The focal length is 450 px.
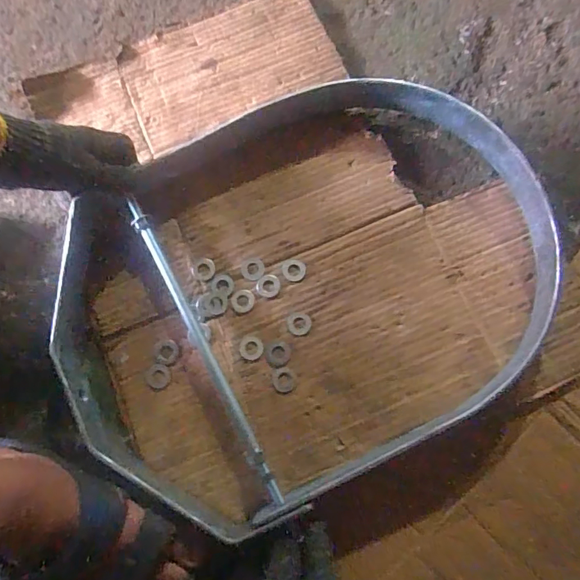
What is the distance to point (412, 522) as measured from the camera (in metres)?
0.43

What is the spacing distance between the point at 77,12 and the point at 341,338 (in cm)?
54.8

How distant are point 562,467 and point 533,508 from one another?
1.94 inches

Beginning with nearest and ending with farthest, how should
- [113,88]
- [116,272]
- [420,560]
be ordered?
[420,560]
[116,272]
[113,88]

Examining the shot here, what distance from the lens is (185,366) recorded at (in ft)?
1.53

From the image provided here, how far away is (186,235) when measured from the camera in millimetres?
498

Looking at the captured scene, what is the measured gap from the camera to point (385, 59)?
21.84 inches

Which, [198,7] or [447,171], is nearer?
[447,171]

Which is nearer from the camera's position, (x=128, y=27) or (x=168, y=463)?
(x=168, y=463)

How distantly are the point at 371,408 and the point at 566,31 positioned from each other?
534 millimetres

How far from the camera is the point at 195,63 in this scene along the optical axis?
0.55 m

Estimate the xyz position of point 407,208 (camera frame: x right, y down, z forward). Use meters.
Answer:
(0.131, -0.090, 0.497)

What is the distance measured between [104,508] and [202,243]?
0.892 ft

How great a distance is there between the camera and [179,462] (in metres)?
0.45

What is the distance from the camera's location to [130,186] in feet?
1.56

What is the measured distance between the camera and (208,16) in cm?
56.9

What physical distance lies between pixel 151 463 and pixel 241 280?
20.6 cm

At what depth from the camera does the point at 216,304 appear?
475 mm

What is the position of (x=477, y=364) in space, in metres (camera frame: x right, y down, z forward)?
(0.190, 0.076, 0.455)

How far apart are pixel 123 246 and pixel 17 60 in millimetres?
314

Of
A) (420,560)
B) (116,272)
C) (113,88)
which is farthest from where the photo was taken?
(113,88)

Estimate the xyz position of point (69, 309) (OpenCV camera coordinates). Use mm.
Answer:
(-239, 21, 485)
